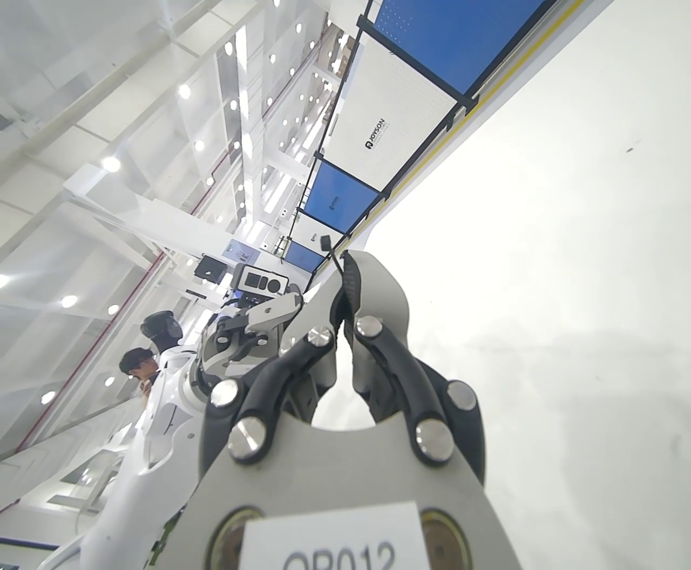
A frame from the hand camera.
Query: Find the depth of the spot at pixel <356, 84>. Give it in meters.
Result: 2.186 m
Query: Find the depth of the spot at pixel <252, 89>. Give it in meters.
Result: 6.364 m
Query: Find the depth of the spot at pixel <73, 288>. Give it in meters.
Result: 5.215 m
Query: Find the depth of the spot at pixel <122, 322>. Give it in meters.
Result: 5.954 m
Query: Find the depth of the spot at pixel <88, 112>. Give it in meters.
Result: 4.555 m
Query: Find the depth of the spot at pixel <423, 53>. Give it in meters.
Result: 1.857 m
